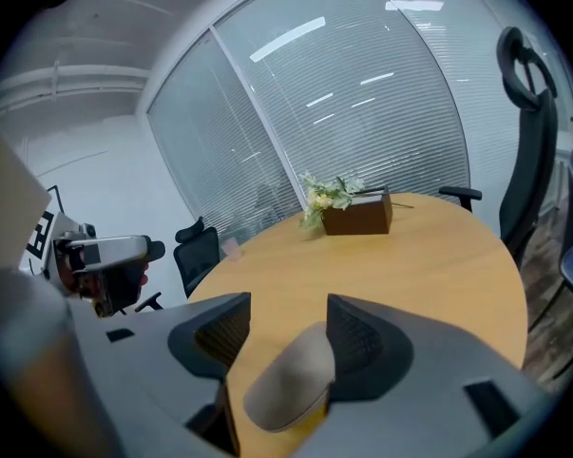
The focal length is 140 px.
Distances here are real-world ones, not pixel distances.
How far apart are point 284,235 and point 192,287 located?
1.633ft

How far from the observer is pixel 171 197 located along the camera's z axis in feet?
3.789

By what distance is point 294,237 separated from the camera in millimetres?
585

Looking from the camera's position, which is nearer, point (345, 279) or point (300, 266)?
point (345, 279)

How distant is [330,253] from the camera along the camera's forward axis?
0.382 metres

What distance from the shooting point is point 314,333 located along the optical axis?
162mm

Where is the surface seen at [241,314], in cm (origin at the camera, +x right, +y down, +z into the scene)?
(-2.9, 5.6, 8.5)

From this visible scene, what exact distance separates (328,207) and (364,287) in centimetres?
24.8

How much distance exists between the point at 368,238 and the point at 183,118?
4.851 ft

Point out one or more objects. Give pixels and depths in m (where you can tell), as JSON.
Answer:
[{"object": "glasses case", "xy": [287, 385]}, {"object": "table", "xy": [405, 266], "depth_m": 0.226}]

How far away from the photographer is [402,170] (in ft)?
2.021

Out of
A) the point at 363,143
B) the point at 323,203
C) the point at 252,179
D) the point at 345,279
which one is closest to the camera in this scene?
the point at 345,279

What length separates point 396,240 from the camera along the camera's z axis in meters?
0.295

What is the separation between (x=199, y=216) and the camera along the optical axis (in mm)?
1254

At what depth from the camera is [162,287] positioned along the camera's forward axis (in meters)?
0.998

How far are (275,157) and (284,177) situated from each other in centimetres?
13.7

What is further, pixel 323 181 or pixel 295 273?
pixel 323 181

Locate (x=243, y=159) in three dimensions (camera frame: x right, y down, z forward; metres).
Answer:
(-0.287, -0.469, 0.881)
